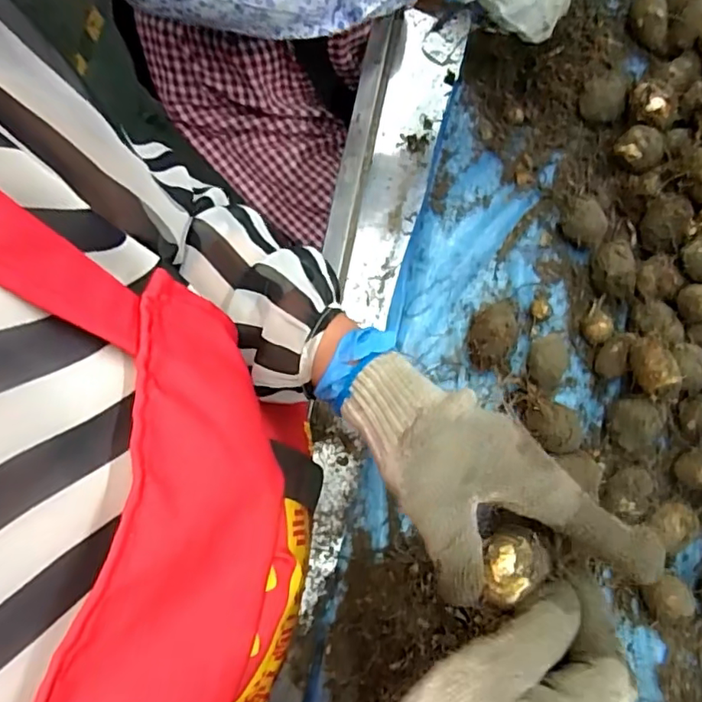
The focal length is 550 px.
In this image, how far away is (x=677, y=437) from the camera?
45.0 centimetres

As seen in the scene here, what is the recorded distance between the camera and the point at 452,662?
0.834 ft

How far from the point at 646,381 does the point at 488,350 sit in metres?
0.131

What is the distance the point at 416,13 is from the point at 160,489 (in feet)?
1.835

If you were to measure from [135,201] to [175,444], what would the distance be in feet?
0.402

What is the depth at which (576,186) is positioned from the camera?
1.694 feet

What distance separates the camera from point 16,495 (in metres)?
0.182

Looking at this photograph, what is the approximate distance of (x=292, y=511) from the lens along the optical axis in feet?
1.182

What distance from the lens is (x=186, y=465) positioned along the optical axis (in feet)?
0.726

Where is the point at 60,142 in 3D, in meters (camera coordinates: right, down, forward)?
(-0.114, -0.082, 0.246)

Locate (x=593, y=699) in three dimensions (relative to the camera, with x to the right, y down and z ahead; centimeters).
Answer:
(11.0, 15.8, 22.9)

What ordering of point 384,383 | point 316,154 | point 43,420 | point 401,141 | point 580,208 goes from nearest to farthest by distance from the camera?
point 43,420, point 384,383, point 580,208, point 401,141, point 316,154

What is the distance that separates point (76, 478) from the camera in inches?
7.77

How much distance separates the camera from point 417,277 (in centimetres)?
51.3

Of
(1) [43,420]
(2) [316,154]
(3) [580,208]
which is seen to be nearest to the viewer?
(1) [43,420]

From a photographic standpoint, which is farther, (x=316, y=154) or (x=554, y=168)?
(x=316, y=154)

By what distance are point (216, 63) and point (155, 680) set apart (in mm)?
506

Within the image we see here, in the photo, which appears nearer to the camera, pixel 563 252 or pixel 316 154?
pixel 563 252

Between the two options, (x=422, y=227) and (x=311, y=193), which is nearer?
(x=422, y=227)

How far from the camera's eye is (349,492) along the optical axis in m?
0.472

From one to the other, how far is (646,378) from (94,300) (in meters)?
0.396

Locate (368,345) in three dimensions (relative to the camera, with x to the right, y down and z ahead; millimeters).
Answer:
(11, -2, 307)

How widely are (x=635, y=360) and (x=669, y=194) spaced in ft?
0.536
